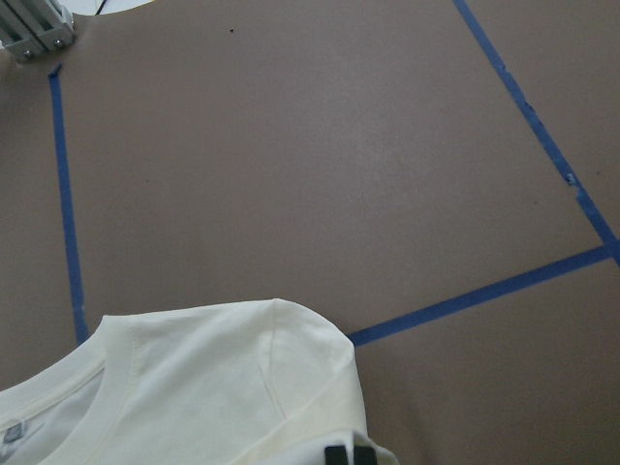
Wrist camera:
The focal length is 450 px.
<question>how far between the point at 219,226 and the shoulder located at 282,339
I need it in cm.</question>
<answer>10.8</answer>
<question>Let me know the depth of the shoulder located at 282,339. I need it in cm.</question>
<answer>32.0</answer>
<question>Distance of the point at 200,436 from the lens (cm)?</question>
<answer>30.2</answer>
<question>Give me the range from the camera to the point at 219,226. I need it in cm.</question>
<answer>36.5</answer>
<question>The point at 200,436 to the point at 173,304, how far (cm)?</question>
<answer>9.7</answer>
